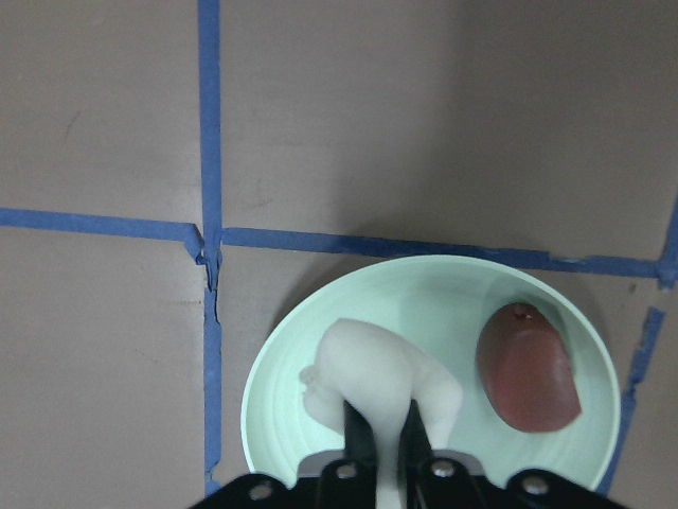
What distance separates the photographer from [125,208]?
10.47 inches

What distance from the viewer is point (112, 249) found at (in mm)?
275

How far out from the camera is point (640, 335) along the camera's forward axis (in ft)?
0.925

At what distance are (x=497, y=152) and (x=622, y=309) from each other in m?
0.117

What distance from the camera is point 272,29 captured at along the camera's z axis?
0.234 m

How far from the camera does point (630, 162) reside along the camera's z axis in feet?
0.816

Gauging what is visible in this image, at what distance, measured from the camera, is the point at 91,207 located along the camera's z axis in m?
0.266

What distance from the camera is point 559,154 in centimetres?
24.9

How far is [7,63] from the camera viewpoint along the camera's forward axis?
0.796ft

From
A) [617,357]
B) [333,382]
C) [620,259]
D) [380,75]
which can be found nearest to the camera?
[333,382]

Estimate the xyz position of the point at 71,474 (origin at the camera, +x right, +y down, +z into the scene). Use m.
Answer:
(-0.185, 0.147, 0.330)

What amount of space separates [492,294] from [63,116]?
238mm

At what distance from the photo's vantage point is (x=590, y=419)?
0.260 metres

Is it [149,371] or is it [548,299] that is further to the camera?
[149,371]

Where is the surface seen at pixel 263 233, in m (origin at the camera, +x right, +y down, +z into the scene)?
(-0.046, -0.011, 0.268)

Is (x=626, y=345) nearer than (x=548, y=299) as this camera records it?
No

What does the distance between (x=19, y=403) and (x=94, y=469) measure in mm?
64

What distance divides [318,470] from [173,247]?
0.613ft

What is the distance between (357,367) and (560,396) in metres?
0.131

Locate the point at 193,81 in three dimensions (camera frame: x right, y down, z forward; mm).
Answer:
(-76, -85, 243)

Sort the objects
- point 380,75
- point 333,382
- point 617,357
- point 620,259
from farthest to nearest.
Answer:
point 617,357
point 620,259
point 380,75
point 333,382

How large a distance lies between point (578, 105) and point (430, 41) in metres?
0.079

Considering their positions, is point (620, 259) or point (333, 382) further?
point (620, 259)
